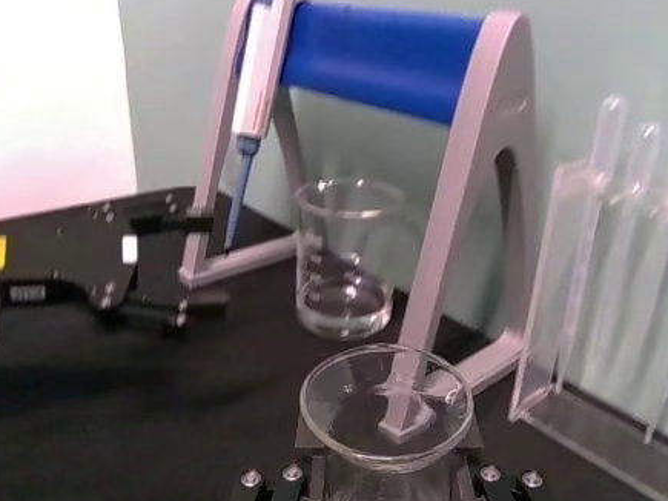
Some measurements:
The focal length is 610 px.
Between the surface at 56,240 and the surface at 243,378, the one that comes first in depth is the surface at 56,240.
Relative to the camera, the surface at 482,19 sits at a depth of 36 cm.
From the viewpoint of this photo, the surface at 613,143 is 35 cm away.
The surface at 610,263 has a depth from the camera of 42 cm.
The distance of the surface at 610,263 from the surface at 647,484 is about 14 cm.
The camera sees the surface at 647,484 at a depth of 37 cm.
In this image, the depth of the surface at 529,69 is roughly 36 cm.
